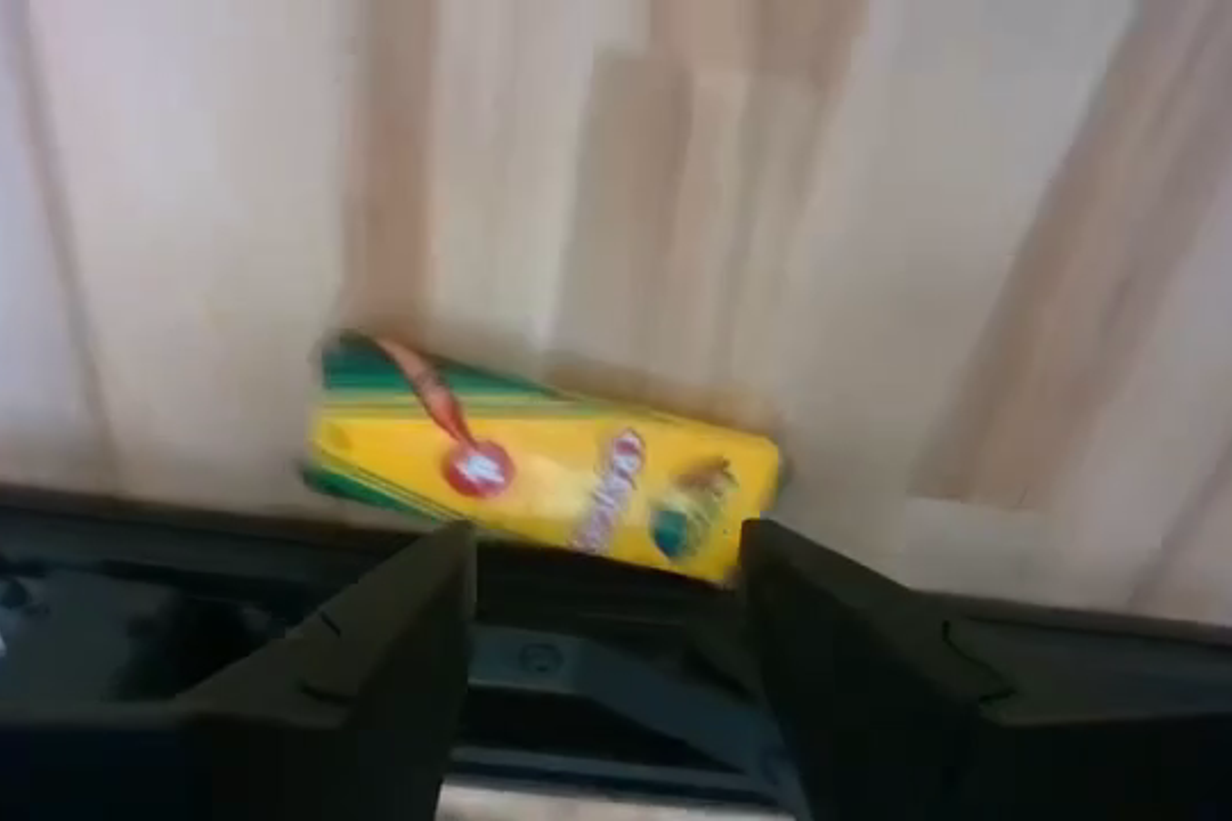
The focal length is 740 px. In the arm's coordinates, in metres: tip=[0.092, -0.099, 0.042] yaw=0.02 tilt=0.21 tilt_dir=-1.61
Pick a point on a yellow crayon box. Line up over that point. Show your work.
Yellow crayon box: at (623, 482)
Going straight down, the gripper lands at: (598, 365)
Error right in the picture ≈ 0.006 m
Error up in the picture ≈ -0.023 m
Picture right, in the arm's axes = (cos(yaw), sin(yaw)) = (cos(0.02), sin(0.02)) = (1.000, 0.020)
Picture up, in the arm's axes = (-sin(yaw), cos(yaw)) = (-0.020, 1.000)
Move = error right * picture right + error up * picture up = 0.006 * (1.000, 0.020) + (-0.023) * (-0.020, 1.000) = (0.006, -0.023) m
Target = tip + move = (0.092, -0.099) + (0.006, -0.023) = (0.098, -0.122) m
Distance to move = sqrt(0.006^2 + (-0.023)^2) = 0.024 m
Lined up before the move (within 0.02 m)? 0.024 >= 0.02, so no
